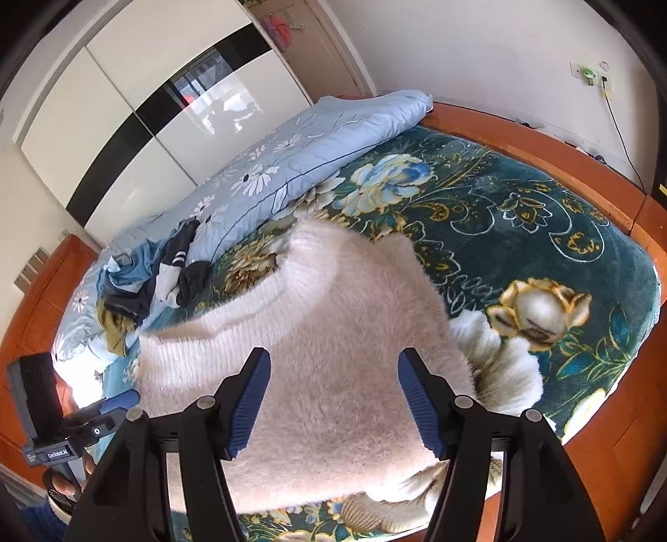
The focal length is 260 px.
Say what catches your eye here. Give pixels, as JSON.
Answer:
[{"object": "white wardrobe", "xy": [124, 124]}]

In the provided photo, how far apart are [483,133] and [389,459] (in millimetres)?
585

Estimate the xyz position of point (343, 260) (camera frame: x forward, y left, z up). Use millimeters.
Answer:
(197, -8, 21)

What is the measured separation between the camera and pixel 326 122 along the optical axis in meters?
0.789

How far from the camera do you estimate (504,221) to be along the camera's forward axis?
278 millimetres

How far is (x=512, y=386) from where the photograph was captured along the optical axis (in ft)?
0.599

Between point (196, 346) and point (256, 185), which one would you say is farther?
point (256, 185)

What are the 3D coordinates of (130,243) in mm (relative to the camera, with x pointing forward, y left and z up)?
(1240, 1292, 277)

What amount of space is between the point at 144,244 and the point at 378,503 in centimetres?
88.4

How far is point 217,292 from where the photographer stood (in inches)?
21.22

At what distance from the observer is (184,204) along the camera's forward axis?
1249 millimetres

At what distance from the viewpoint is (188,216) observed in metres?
1.039

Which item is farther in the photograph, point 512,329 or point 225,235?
point 225,235

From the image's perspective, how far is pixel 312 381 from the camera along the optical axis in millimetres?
170

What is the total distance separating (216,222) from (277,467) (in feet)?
2.083

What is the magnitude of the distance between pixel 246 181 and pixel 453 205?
0.733m

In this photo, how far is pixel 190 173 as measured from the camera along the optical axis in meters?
1.559

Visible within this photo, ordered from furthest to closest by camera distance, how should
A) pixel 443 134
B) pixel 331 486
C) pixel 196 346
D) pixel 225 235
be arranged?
1. pixel 225 235
2. pixel 443 134
3. pixel 196 346
4. pixel 331 486
